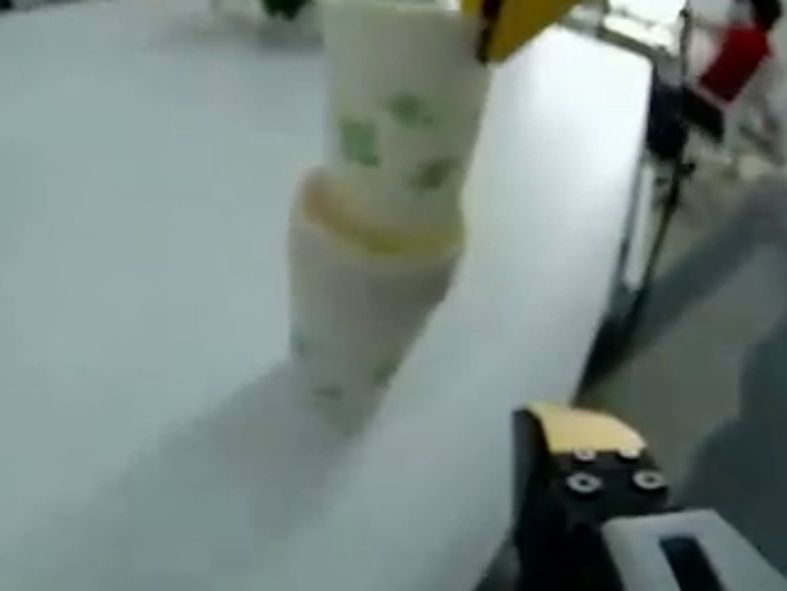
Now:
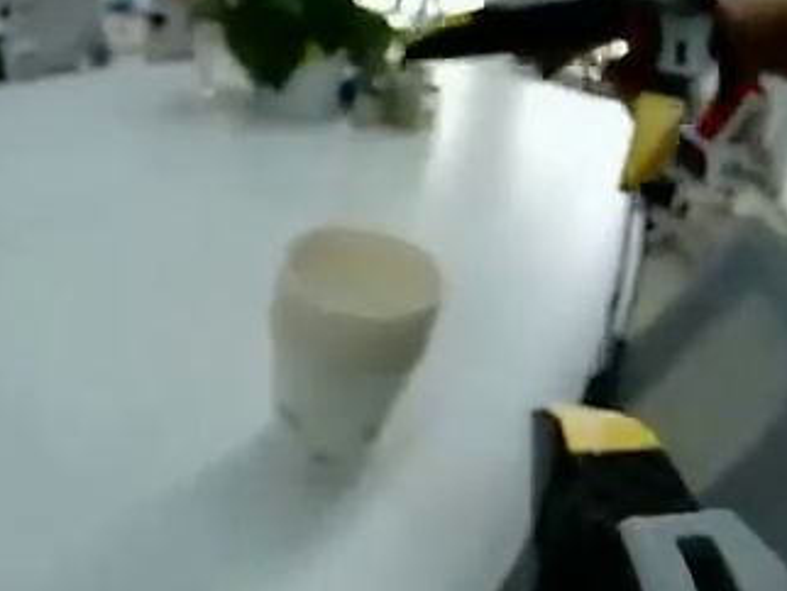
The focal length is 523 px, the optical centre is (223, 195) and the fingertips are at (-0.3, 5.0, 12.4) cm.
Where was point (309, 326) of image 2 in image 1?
[324, 261]
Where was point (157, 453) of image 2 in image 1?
[168, 389]
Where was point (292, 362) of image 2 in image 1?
[307, 296]
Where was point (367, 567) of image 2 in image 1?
[378, 517]
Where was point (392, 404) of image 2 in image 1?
[406, 348]
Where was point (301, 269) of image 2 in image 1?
[317, 206]
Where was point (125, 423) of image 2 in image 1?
[136, 358]
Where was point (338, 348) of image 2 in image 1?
[353, 286]
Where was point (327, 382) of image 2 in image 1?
[342, 321]
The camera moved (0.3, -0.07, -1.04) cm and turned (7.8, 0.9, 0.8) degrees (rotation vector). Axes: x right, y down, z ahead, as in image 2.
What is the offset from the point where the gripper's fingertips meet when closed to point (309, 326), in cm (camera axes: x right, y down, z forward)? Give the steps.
In image 1: (324, 261)
Lens distortion: too large to triangulate
Estimated depth ≈ 19.2 cm
Right of the camera ≈ 3.3 cm
Down from the camera ≈ 4.9 cm
Offset = (right, down, depth) - fingertips = (3.3, 4.9, 19.2) - (-0.3, 5.0, 12.4) = (3.6, -0.1, 6.8) cm
Would closing now pinch that exact spot? no
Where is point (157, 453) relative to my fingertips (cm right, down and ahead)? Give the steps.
In image 1: (168, 389)
Lens distortion: too large to triangulate
Estimated depth ≈ 24.6 cm
Right of the camera ≈ -3.4 cm
Down from the camera ≈ 13.3 cm
Offset = (right, down, depth) - fingertips = (-3.4, 13.3, 24.6) - (-0.3, 5.0, 12.4) = (-3.1, 8.3, 12.2) cm
Would closing now pinch that exact spot? no
